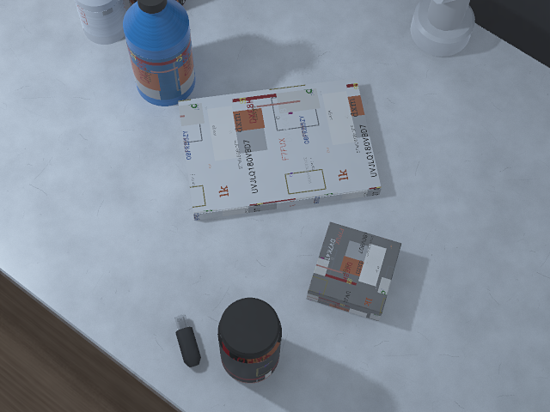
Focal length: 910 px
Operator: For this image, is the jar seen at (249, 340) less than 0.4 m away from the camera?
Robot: no
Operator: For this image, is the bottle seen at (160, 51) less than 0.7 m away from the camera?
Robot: no
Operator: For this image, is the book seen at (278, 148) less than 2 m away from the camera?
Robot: yes
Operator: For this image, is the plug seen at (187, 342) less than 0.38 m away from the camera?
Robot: no
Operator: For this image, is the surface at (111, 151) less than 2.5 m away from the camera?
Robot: yes
